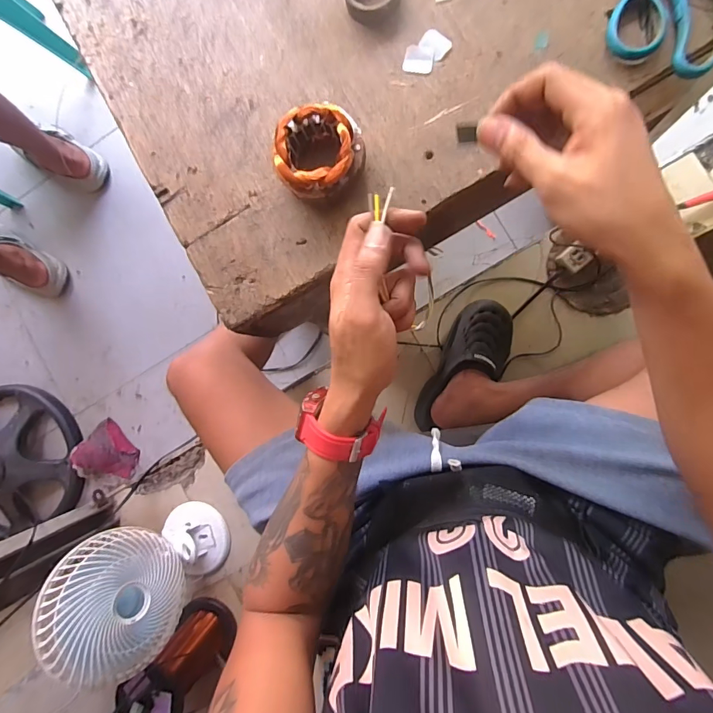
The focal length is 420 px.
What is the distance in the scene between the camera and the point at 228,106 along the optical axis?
38.3 cm

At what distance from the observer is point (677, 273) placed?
24.6 centimetres

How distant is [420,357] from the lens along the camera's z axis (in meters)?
0.84

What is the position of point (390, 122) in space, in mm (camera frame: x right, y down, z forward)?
(30, -202, 360)

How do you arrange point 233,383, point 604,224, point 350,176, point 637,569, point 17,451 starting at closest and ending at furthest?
1. point 604,224
2. point 350,176
3. point 637,569
4. point 233,383
5. point 17,451

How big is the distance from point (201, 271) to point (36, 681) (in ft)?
2.69

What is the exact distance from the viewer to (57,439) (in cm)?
117.8

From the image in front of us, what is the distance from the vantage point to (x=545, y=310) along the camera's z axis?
2.605ft

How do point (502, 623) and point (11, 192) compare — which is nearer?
point (502, 623)

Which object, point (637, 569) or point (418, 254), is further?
point (637, 569)

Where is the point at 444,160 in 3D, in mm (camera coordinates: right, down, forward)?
(75, -166, 354)

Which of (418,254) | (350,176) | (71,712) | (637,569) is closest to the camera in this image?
(418,254)

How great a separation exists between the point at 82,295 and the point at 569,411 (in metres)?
1.24

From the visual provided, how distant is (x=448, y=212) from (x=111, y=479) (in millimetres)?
1136

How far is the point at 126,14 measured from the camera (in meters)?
0.40

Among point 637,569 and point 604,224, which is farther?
point 637,569

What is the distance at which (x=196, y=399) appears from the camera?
0.56 m

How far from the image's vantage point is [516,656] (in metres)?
0.26

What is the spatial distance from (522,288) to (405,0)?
1.840 ft

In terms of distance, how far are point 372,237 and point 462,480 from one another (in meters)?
0.27

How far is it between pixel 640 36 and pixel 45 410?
143.9 cm

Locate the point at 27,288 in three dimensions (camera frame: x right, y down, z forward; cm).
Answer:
(-87.9, -18.2, 111.3)

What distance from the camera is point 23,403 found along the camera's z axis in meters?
1.16
